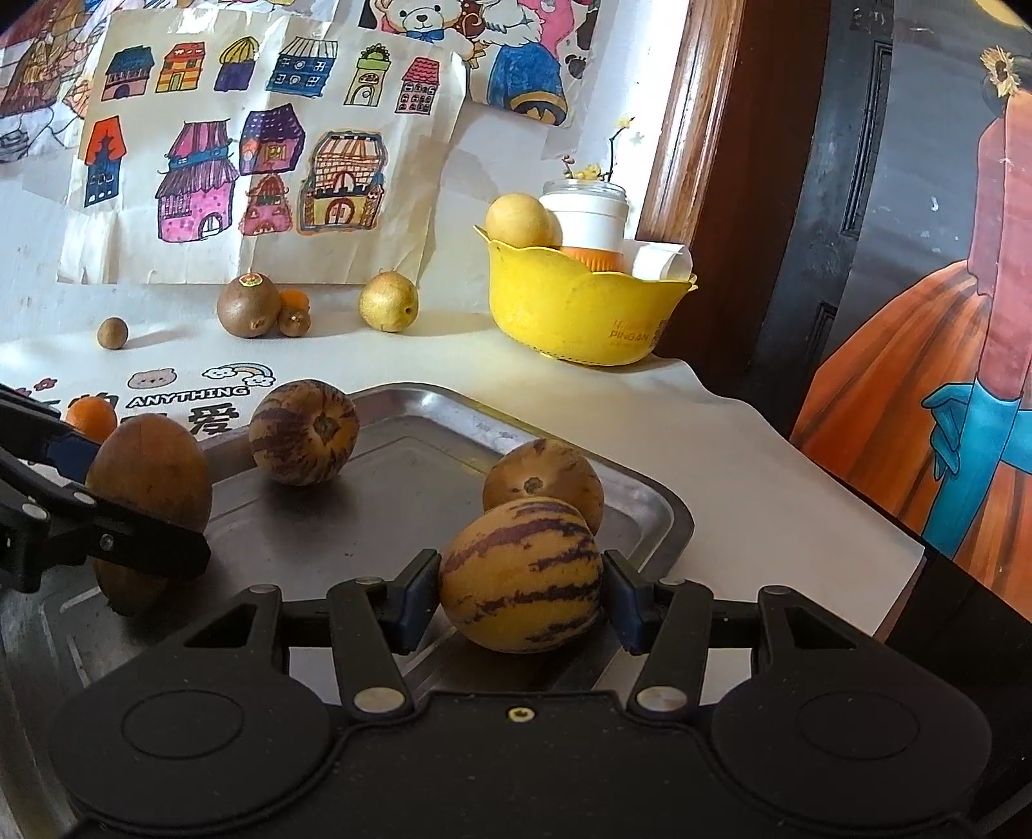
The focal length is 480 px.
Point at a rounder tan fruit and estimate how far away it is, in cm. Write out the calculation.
Position in the image: (539, 467)
Edge pixels: (492, 469), (603, 492)
Apparent size = √((603 − 492)² + (492 − 469)²) = 113 px
Physical size ≈ 4.6 cm
Depth = focal length × physical size ÷ apparent size = 480 × 4.6 ÷ 113 = 19.5 cm
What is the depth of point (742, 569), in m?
0.221
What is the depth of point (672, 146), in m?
0.439
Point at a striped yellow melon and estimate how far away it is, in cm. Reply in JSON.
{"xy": [521, 578], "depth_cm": 11.1}
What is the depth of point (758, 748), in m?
0.042
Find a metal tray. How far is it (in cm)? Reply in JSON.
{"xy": [406, 490], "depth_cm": 22.6}
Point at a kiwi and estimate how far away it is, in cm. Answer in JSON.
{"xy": [249, 304], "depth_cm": 33.1}
